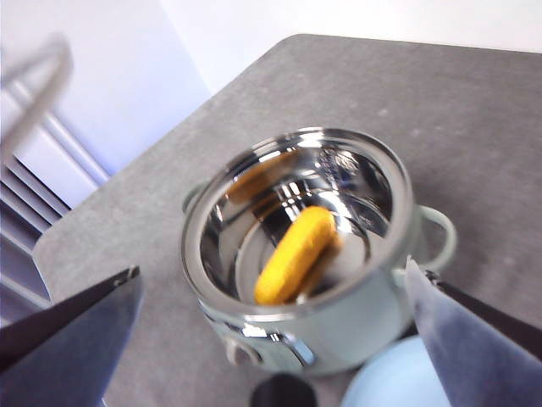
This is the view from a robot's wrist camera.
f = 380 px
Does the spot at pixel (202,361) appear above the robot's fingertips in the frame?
No.
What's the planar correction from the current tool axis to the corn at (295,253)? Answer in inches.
Go 0.8 inches to the right and 4.9 inches down.
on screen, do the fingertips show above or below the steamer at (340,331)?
The fingertips appear above the steamer at (340,331) in the image.
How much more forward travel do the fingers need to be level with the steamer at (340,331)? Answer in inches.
About 5.6 inches along the axis.
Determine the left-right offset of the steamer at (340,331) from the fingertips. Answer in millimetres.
Approximately 52 millimetres to the right.
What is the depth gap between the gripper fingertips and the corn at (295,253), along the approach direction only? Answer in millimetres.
The corn at (295,253) is 239 millimetres ahead.
